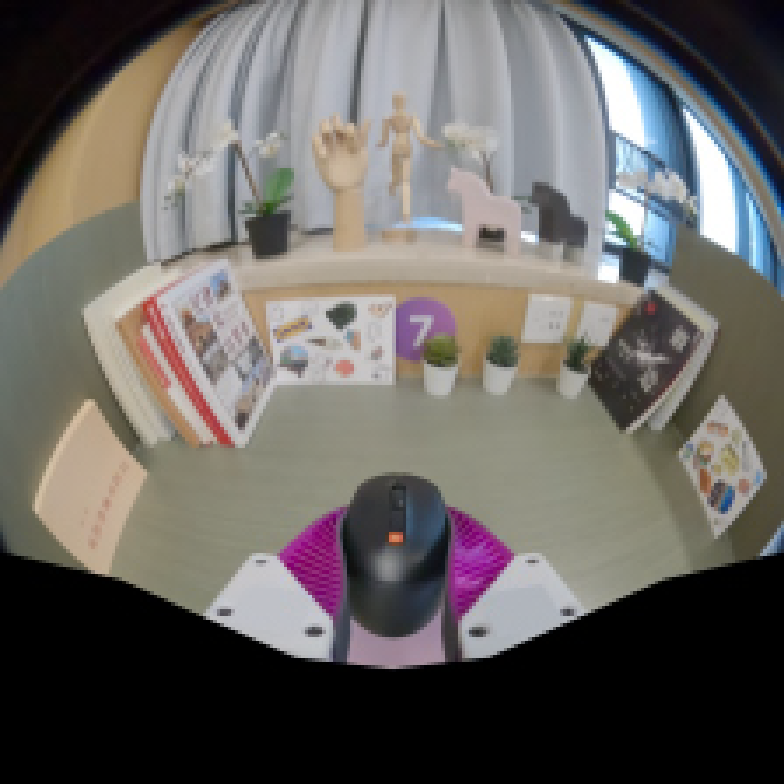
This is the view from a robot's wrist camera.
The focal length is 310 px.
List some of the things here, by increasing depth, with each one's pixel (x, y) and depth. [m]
book: [204, 327]; 0.346 m
book: [166, 404]; 0.350 m
wooden hand model: [337, 148]; 0.366 m
small potted succulent: [267, 222]; 0.427 m
pink horse figurine: [481, 208]; 0.447 m
wooden mannequin figure: [400, 155]; 0.459 m
small potted succulent: [439, 351]; 0.471 m
small potted succulent: [502, 358]; 0.482 m
small potted succulent: [575, 369]; 0.486 m
purple round sign: [418, 320]; 0.487 m
sticker sheet: [334, 341]; 0.495 m

